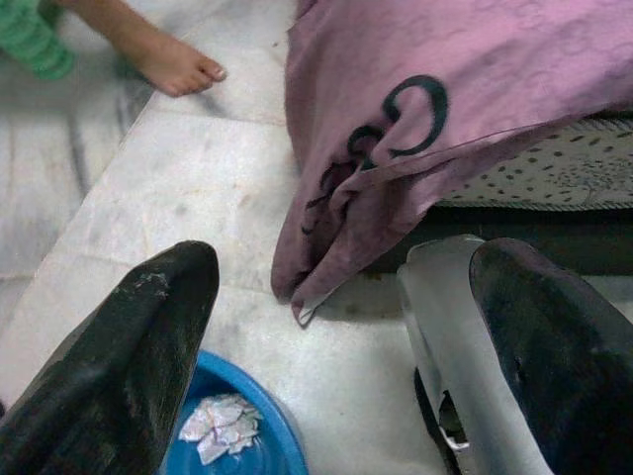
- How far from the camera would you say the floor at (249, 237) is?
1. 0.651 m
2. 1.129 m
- 1.
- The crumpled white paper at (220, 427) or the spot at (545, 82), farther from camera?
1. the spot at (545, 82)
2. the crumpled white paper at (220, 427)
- 2.
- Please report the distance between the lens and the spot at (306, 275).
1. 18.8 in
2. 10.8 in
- 1.
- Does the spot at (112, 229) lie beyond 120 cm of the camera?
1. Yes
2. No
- 2.
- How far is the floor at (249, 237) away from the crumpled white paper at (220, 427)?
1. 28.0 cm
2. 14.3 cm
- 1.
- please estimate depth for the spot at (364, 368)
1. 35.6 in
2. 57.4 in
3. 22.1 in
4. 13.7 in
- 3.
